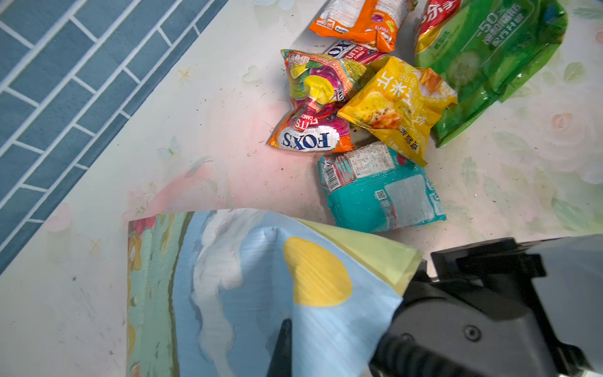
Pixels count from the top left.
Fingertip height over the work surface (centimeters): 21.8
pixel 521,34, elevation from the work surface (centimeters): 10.0
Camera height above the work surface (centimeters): 32.0
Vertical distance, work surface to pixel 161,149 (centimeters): 0.0
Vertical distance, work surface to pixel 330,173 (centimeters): 4.2
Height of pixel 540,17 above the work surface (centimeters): 11.2
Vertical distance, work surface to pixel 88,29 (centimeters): 10.5
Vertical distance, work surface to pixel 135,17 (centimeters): 7.5
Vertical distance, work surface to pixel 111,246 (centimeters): 0.0
